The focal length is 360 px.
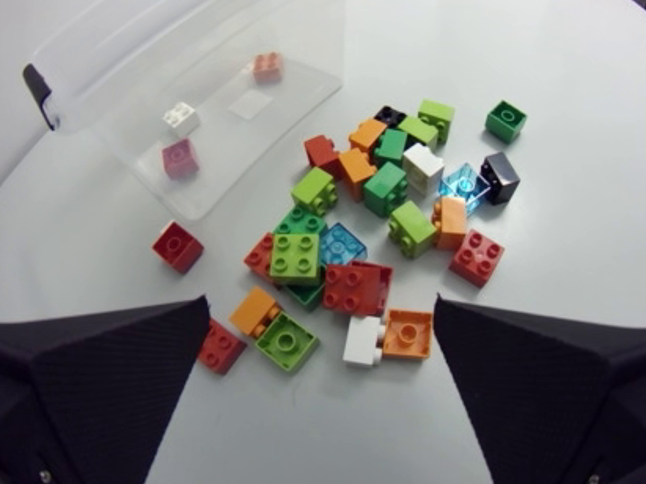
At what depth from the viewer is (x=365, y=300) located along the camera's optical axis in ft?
0.735

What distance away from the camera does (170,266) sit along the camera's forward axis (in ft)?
0.980

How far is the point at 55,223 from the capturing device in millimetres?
345

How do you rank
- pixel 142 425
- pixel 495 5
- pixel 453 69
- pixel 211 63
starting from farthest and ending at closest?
pixel 495 5, pixel 453 69, pixel 211 63, pixel 142 425

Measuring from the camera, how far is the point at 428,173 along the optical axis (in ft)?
0.880

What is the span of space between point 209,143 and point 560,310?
31.0cm

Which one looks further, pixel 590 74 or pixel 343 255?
pixel 590 74

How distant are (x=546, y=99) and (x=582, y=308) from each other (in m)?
0.241

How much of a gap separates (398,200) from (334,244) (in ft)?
0.216

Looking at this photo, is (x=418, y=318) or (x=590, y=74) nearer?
(x=418, y=318)

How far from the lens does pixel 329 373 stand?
24.4 cm

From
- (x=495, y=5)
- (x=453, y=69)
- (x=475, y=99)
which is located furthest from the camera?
(x=495, y=5)

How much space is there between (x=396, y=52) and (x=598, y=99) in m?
0.269

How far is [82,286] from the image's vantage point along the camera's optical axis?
303 mm

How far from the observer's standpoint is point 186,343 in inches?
3.46

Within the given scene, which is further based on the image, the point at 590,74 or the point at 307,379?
the point at 590,74

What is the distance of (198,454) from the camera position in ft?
0.741

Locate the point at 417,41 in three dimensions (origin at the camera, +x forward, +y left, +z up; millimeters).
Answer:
(392, -122, 254)

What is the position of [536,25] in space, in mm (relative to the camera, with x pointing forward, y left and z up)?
(393, -327, 319)

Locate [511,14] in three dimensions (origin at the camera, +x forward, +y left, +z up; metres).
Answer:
(0.409, -0.294, 0.342)

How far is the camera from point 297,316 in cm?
26.6

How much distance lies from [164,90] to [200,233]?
0.144 meters

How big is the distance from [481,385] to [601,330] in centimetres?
3.2
